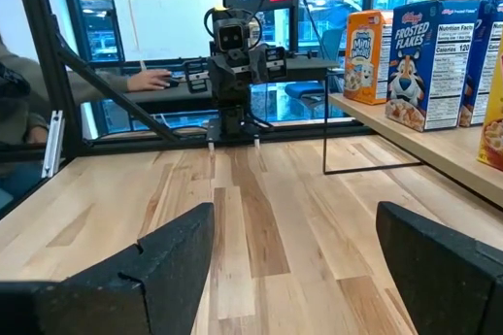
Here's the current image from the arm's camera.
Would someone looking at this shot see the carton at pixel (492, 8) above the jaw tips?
Yes.
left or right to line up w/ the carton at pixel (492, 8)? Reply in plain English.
With respect to the fingers, the carton at pixel (492, 8) is located on the right.
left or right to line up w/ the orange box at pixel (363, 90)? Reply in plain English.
With respect to the fingers, the orange box at pixel (363, 90) is located on the right.
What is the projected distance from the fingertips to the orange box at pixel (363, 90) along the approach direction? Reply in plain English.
To be level with the orange box at pixel (363, 90), the gripper must still advance 14.4 in.
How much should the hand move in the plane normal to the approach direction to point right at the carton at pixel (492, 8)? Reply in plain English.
The in-plane displacement from the gripper axis to the carton at pixel (492, 8) amounts to 7.6 in right and 3.4 in up.
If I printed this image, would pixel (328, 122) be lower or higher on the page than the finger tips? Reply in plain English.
Pixel (328, 122) is higher in the image.
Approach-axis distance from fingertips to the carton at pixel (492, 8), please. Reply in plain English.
Projected onto the approach axis, the distance from the fingertips to the carton at pixel (492, 8) comes to 8.7 in.
